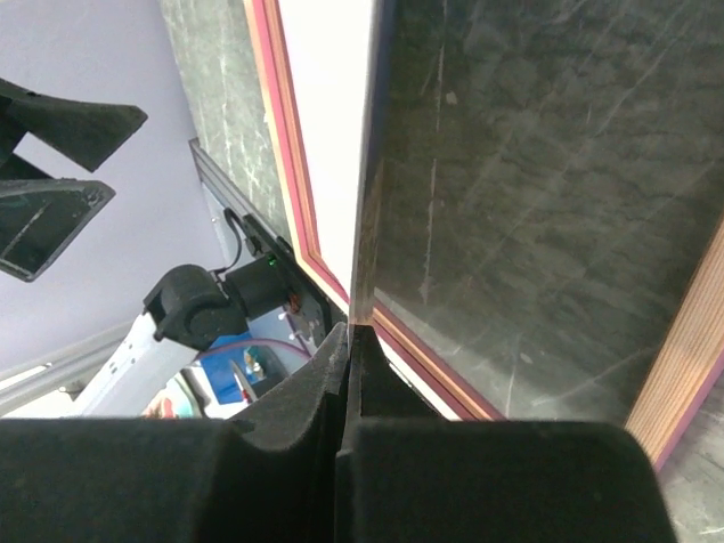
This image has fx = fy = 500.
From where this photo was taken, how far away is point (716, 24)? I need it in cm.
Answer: ~13 cm
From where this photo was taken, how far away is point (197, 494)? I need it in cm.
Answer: ~3 cm
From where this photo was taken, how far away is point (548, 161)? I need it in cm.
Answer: ~20 cm
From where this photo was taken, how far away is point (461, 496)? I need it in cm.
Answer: ~3 cm
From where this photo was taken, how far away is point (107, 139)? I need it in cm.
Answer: ~38 cm
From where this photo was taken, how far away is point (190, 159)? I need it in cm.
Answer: ~76 cm
